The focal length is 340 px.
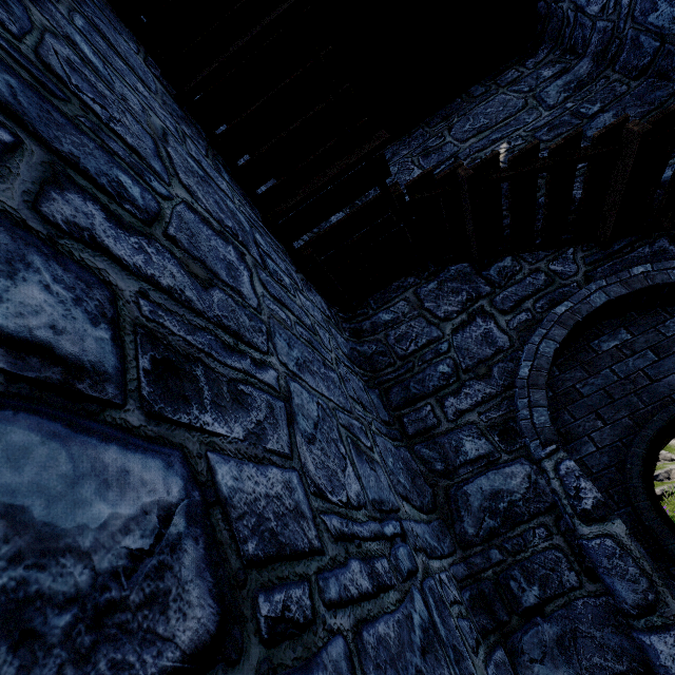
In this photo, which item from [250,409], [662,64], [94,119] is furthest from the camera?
[662,64]

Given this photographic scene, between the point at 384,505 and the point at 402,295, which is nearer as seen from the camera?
the point at 384,505

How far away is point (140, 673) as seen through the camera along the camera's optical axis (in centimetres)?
67

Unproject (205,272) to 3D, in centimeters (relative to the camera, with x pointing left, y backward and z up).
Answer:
(76, -193, 37)

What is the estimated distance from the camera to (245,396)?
1.59m

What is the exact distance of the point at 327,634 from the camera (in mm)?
1209

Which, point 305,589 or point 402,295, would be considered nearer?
point 305,589

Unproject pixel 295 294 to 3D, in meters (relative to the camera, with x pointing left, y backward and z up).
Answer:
(0.45, -3.68, 0.47)

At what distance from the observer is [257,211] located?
430cm

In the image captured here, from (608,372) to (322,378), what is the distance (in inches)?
148

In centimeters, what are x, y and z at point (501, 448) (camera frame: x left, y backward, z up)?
(-190, -391, -129)

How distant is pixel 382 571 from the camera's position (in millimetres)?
1889

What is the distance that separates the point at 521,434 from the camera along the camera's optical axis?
3881 mm

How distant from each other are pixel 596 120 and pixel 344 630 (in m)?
7.27

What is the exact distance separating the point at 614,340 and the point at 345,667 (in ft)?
15.9

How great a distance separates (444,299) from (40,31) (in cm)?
469

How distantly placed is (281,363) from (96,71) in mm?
2148

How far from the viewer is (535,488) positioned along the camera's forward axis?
3613 mm

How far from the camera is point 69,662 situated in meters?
0.59

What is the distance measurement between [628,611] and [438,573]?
164cm

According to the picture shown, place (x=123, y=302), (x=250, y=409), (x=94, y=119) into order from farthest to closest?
(x=94, y=119), (x=250, y=409), (x=123, y=302)

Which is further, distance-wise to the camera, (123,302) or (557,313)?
(557,313)

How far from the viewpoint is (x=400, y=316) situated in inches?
208
